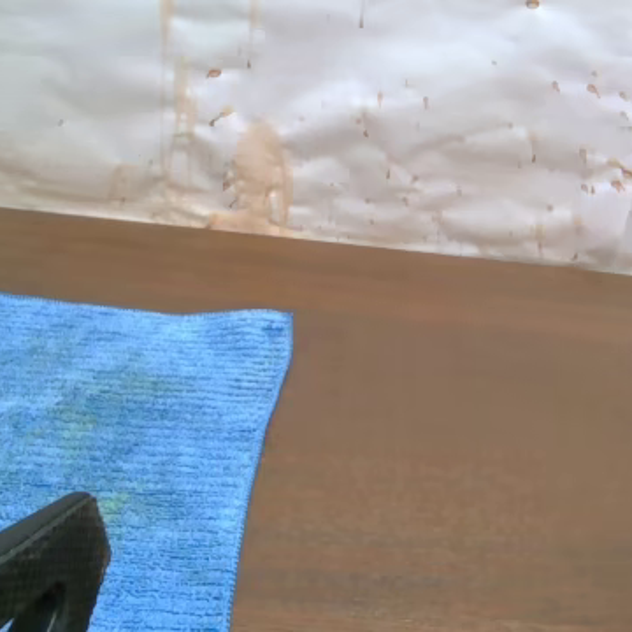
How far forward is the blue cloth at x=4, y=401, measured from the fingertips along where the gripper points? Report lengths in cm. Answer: About 20.2cm.
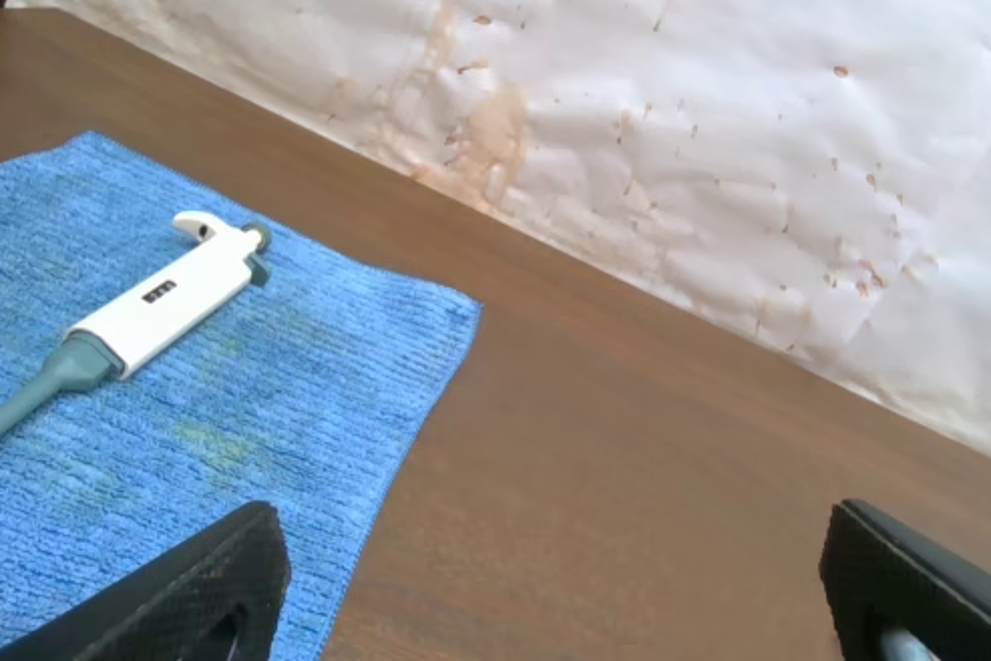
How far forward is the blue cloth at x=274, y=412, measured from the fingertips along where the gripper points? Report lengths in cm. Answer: About 17.7cm.
